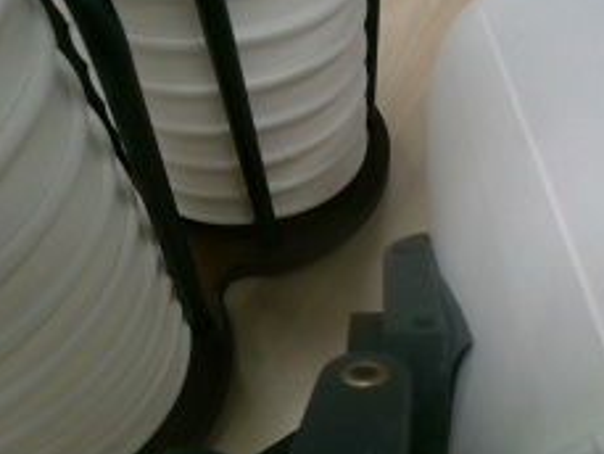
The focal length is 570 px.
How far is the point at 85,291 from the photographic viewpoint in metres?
0.119

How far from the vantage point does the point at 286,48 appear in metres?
0.150

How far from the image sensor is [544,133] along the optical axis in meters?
0.081

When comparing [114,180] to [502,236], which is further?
[114,180]

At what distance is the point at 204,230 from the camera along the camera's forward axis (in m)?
0.203

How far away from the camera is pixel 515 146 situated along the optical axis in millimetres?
84

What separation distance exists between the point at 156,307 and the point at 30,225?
5.8 centimetres

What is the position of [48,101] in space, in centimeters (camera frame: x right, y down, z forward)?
(-4.1, -2.1, 10.2)

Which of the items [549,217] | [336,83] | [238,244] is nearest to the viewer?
[549,217]

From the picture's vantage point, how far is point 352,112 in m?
0.186

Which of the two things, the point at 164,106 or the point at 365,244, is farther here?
the point at 365,244

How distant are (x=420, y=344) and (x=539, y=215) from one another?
2.4 centimetres

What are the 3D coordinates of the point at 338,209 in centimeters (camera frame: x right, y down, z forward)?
(1.4, -0.6, 20.8)

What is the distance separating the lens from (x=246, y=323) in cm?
19.6

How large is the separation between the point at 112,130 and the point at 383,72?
0.164 m

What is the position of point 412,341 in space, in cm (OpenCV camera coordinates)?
(1.5, 1.6, 7.7)

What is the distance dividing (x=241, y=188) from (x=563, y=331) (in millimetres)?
132

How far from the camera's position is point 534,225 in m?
0.074

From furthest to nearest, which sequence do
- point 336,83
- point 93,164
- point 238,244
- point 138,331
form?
point 238,244 → point 336,83 → point 138,331 → point 93,164

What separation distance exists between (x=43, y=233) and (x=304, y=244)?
0.110 metres

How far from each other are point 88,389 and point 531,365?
10.0 cm

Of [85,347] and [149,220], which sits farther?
[149,220]

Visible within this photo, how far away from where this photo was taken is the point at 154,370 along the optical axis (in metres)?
0.155
